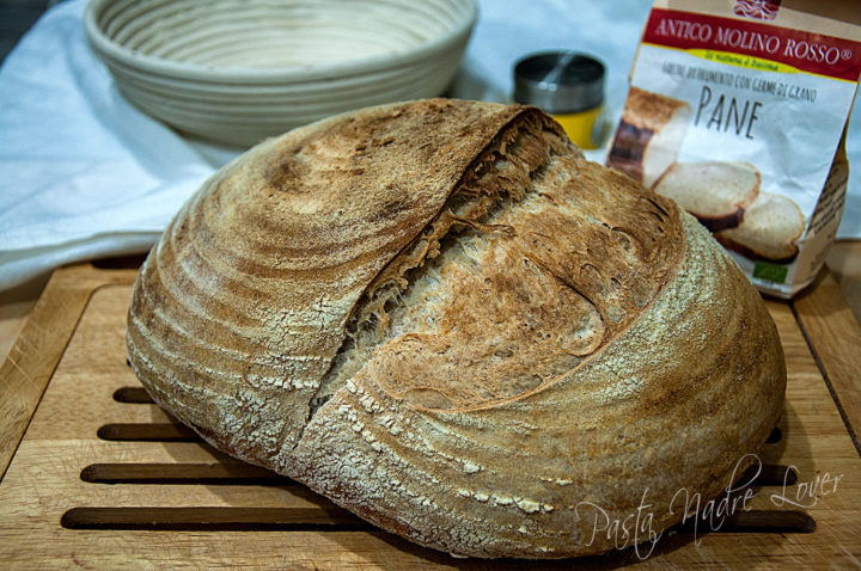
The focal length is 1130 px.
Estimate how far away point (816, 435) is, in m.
0.528
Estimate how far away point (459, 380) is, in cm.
45.9
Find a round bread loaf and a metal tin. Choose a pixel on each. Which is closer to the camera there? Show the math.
Round bread loaf: at (458, 329), depth ≈ 47.0 cm
Metal tin: at (565, 91), depth ≈ 71.5 cm
Depths: 47.0 < 71.5
Closer: round bread loaf
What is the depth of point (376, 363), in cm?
46.9
